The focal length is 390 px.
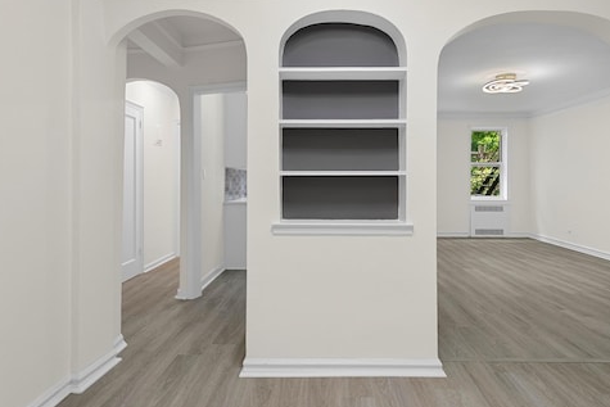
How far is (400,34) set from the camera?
7.97 ft

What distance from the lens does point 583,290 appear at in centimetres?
442

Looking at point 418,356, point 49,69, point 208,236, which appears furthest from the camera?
point 208,236

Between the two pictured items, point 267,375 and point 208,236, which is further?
point 208,236

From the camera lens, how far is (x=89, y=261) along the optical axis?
7.98 ft

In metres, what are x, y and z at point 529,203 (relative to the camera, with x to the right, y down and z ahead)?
(4.89, -0.02, 8.49)

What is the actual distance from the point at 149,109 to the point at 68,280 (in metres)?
3.57

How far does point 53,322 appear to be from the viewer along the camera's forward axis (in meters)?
2.23

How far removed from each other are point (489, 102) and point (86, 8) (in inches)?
268

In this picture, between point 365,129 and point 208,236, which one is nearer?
point 365,129

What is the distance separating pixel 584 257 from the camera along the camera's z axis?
640 centimetres

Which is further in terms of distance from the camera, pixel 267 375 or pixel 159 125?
pixel 159 125

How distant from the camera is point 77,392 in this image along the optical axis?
2356 mm

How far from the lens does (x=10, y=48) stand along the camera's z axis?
1.85m

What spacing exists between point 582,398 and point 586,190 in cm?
576

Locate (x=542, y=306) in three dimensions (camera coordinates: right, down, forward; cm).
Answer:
(231, 99, 386)

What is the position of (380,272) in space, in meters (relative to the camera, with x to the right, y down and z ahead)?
(0.48, 0.43, 2.49)

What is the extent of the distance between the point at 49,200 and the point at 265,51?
1.50 m

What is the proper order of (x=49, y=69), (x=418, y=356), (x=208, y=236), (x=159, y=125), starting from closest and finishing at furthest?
(x=49, y=69), (x=418, y=356), (x=208, y=236), (x=159, y=125)

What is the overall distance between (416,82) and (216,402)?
220 cm

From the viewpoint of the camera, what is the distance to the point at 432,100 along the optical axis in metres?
2.44

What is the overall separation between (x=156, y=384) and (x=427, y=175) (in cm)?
207

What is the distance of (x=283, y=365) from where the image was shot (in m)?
2.51
